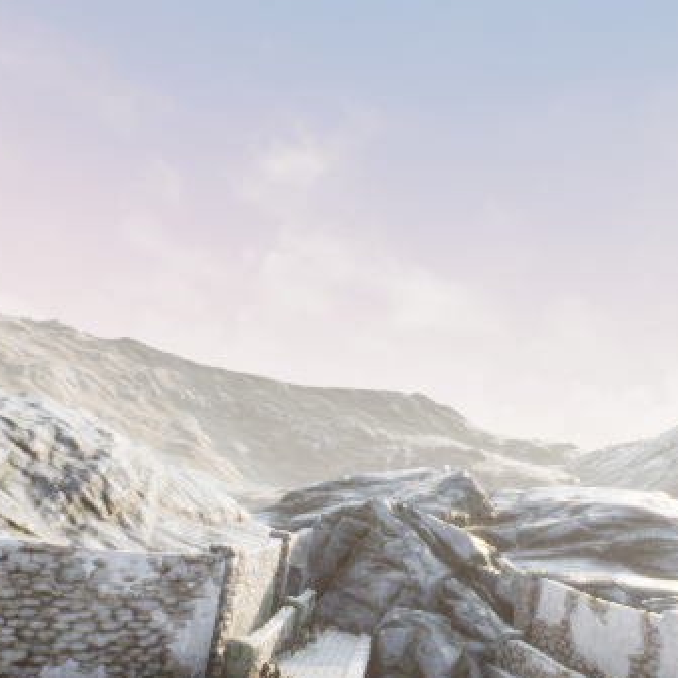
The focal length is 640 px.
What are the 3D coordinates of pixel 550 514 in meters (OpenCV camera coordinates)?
(11.15, 9.46, 31.91)

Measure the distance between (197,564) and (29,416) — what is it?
43.5 ft

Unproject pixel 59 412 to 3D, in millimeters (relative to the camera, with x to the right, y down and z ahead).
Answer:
(-11240, 3309, 26821)

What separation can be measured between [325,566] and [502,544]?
9752 mm

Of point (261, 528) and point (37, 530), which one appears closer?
point (37, 530)

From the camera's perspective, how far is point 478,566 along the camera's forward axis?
22.8 m

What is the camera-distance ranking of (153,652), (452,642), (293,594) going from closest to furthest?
(153,652), (452,642), (293,594)

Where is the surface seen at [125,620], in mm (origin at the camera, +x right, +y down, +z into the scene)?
(-4622, 6280, 13694)

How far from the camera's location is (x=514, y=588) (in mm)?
22468

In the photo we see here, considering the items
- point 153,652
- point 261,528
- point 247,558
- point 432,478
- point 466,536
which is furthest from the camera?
point 432,478

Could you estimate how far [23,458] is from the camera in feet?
69.4

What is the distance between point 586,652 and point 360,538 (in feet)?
31.6

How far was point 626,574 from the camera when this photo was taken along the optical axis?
988 inches

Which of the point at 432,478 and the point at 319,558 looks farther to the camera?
the point at 432,478

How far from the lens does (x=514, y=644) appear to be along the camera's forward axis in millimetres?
19008

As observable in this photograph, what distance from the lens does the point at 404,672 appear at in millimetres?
19326

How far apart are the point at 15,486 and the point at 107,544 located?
3444 millimetres

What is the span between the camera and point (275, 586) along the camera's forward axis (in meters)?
20.3

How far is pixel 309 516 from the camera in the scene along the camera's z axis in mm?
29222

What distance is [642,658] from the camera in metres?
15.3

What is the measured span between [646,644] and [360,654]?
8.11 m

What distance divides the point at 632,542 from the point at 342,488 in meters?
14.9

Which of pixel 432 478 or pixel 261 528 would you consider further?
pixel 432 478
